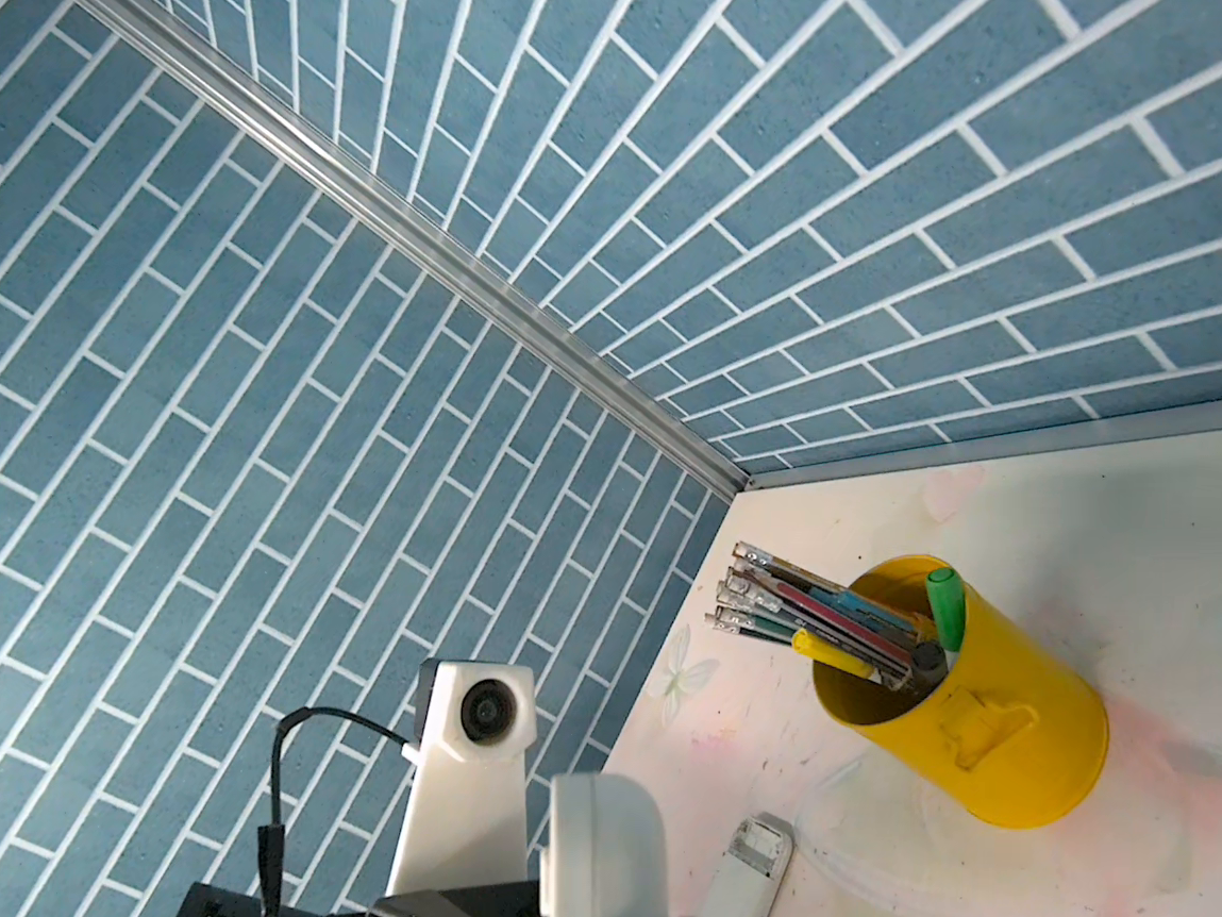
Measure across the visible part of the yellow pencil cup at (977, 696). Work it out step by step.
True size ≈ 8.1 cm
Opposite edges: (915, 770), (1028, 637)
Size in the image = √((1028 - 915)² + (770 - 637)²) = 175 px
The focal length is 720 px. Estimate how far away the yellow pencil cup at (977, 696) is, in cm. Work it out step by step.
Distance = focal length × true size / size in the image = 720 × 8.1 / 175 = 33.3 cm
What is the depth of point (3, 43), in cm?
63.4
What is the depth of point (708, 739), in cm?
65.1
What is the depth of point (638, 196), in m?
0.549
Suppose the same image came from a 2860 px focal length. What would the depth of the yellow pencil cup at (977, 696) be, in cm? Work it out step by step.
Distance = focal length × true size / size in the image = 2860 × 8.1 / 175 = 132.4 cm
